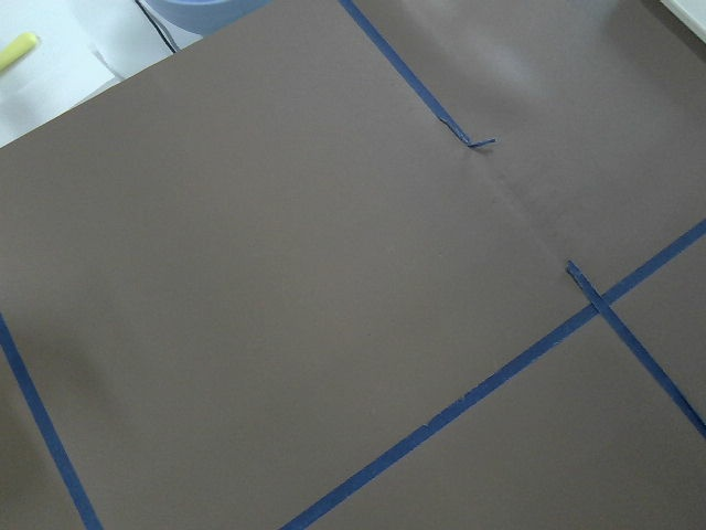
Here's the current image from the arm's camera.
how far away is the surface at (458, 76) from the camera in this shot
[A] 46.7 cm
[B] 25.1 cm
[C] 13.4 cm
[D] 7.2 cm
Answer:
A
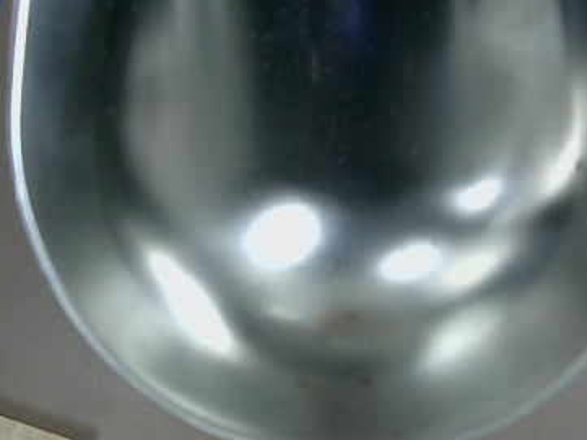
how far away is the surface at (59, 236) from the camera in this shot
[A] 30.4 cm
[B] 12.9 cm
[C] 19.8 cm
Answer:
B
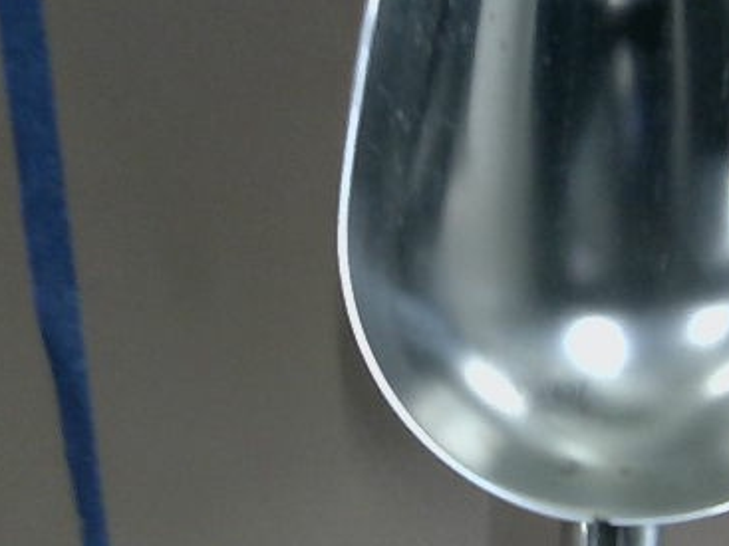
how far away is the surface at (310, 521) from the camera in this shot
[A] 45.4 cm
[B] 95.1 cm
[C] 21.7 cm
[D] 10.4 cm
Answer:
C
